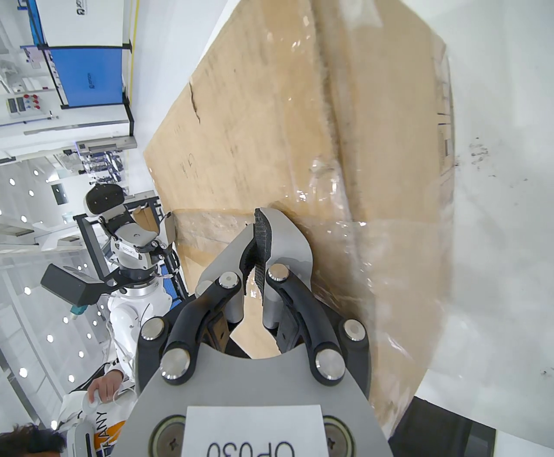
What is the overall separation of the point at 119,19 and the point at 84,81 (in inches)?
49.24

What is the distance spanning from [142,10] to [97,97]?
208.7 cm

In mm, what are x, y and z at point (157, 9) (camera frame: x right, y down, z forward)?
(-997, -1978, 1732)

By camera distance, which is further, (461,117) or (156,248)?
(156,248)

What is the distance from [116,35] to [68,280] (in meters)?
3.720

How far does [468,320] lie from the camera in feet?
0.606

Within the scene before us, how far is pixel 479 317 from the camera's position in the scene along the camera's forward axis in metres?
0.177

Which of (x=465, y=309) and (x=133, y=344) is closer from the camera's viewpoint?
(x=465, y=309)

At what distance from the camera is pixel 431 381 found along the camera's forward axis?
0.750 ft

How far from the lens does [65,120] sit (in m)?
3.181

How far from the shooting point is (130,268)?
0.321m

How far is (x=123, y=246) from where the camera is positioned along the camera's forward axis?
31.0cm

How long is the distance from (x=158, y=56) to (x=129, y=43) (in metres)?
1.142

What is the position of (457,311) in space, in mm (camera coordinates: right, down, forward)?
(192, 88, 190)

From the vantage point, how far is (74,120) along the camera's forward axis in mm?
3262

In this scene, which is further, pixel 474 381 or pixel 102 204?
pixel 102 204

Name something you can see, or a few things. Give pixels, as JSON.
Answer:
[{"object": "box", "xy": [278, 113]}]

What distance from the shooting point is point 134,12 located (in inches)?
85.24
